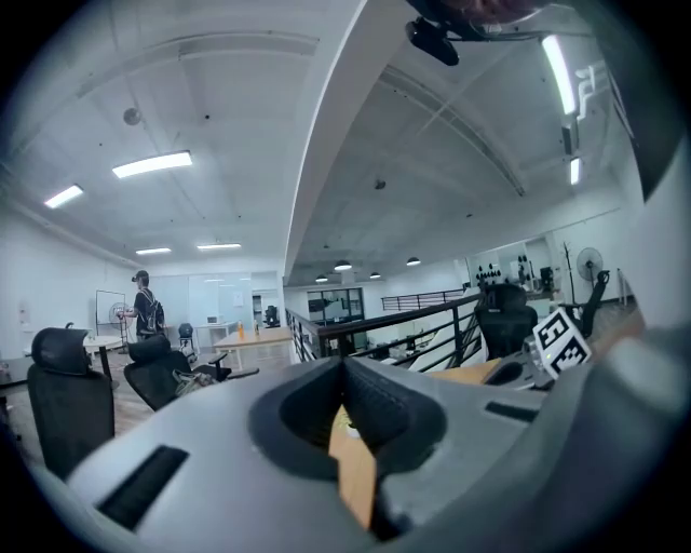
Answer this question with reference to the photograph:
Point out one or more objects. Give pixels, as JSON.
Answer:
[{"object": "person", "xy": [144, 308]}]

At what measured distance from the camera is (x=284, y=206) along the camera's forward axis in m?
3.83

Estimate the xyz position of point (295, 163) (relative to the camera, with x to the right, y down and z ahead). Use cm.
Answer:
(-86.3, -201.3, 252.4)

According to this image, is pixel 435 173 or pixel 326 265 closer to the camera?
pixel 435 173

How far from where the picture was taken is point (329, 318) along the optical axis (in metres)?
6.21

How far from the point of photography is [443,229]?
534.3 cm

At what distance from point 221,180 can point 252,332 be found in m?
2.91

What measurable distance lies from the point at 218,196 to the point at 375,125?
11.051 feet

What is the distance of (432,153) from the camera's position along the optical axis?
2.38 metres

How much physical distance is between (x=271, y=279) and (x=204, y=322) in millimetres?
2500

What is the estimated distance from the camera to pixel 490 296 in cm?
86.7

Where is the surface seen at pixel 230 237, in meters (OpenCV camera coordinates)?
(-3.531, -1.220, 4.448)

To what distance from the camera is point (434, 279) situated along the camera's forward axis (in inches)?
228.42

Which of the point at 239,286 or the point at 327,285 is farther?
the point at 327,285

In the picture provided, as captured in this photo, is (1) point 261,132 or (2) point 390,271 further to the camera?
(2) point 390,271

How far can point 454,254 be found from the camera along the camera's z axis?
16.772 ft

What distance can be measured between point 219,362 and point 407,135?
392.6 cm

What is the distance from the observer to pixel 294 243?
256.9 cm
